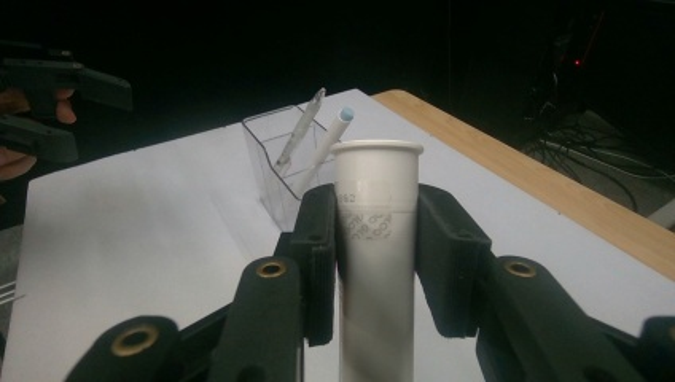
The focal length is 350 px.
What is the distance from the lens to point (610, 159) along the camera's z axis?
63.80 inches

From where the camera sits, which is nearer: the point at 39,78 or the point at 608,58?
the point at 39,78

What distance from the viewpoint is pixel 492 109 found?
5.076 ft

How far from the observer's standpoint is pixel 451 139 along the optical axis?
1.743ft

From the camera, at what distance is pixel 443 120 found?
0.581m

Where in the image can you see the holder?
[280, 163]

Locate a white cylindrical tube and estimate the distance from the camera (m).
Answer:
[378,231], 0.083 m

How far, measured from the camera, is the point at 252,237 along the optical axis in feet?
1.163

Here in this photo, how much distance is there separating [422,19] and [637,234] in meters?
1.224

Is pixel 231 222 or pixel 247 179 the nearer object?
pixel 231 222

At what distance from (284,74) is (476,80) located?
0.872 m

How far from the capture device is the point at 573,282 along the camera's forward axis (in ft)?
0.999

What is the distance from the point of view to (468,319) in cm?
7.4

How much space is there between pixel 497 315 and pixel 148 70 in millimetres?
1004

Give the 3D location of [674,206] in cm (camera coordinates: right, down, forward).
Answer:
(127.1, 5.2, 129.3)

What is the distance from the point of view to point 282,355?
0.049m

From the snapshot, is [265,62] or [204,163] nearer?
[204,163]

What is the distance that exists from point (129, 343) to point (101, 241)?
366 millimetres

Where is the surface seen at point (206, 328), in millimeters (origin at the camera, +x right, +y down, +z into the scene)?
(-24, 25, 63)
